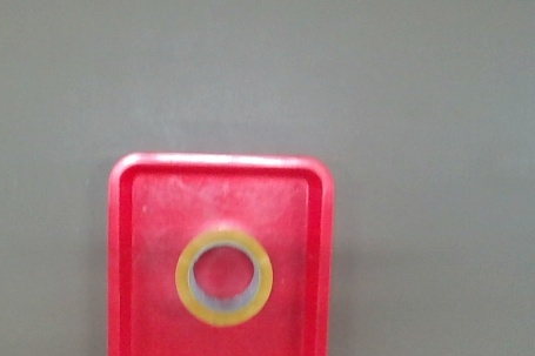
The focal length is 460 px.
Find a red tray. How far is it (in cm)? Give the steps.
Pixel: (205, 354)
Opposite edges: (109, 289), (328, 292)
Apparent size = √((328 - 109)² + (292 - 289)²) = 219 px
Physical size ≈ 26.2 cm
Distance from the camera = focal length · physical size / apparent size = 460 · 26.2 / 219 = 55.0 cm
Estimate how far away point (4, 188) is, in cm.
56.0
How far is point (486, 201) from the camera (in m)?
0.564
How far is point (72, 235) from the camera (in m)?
0.565
